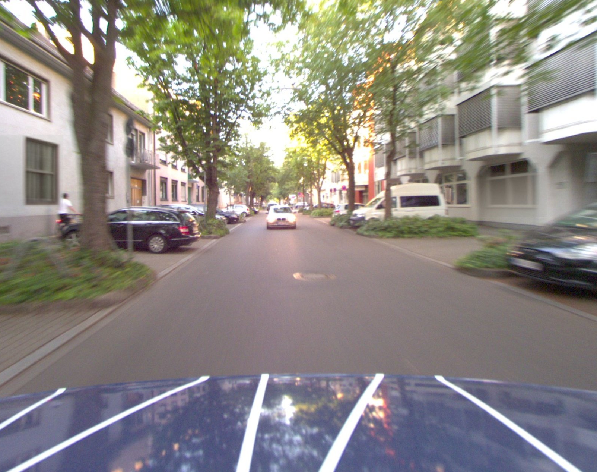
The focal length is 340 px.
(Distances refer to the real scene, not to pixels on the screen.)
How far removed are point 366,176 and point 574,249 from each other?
34.5 m

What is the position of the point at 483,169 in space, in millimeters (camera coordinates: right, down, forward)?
(9431, -3501, 18297)

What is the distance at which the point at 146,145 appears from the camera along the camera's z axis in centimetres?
2312

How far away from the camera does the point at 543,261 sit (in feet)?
19.6

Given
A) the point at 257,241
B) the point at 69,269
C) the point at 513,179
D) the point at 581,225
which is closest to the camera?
the point at 69,269

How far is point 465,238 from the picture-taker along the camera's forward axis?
13847 mm

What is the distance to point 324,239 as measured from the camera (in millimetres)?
15112

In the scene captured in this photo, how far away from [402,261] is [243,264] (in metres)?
4.44

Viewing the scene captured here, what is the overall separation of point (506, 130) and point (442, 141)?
7361mm

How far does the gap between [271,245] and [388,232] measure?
505 cm

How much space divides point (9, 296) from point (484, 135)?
17.8 metres

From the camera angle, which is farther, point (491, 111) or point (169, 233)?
point (491, 111)

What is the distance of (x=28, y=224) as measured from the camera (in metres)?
11.7

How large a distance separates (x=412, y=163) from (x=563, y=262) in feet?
66.1

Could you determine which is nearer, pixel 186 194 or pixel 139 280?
pixel 139 280

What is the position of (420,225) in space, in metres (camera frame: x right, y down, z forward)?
(4.88, -0.48, 14.43)

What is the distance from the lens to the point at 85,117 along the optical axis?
19.3 feet

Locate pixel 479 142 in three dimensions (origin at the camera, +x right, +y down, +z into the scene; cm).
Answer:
(829, -441, 1635)

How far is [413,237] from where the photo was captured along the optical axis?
14321mm

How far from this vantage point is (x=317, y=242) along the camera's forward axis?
13.9 meters

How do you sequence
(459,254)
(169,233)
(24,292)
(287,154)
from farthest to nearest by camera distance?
(287,154) → (459,254) → (169,233) → (24,292)

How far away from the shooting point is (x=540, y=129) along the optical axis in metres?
14.3
